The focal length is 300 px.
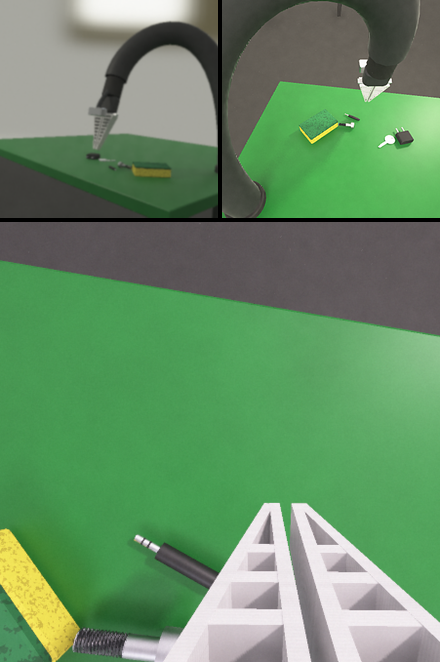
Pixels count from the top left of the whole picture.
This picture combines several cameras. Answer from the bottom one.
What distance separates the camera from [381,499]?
0.147 metres

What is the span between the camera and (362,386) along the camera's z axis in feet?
0.503

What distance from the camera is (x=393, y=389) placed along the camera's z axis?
0.151 metres

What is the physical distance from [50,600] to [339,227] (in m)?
1.182

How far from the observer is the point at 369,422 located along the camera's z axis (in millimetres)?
151

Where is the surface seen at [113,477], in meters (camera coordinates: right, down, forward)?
(-0.054, 0.019, 0.163)

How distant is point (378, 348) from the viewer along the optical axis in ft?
0.506

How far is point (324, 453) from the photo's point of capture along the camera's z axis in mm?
153

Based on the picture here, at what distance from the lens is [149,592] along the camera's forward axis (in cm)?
15.6

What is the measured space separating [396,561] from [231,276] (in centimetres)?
99.4

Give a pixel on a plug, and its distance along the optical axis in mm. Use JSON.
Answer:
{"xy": [180, 561], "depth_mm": 148}

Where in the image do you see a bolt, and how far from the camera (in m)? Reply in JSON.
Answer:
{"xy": [127, 645], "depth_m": 0.142}

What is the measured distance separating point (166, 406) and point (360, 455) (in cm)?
10.6

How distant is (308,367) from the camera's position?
0.157 m

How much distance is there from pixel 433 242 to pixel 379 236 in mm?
173

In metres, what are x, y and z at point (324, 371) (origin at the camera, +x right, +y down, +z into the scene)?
(0.056, -0.038, 0.156)
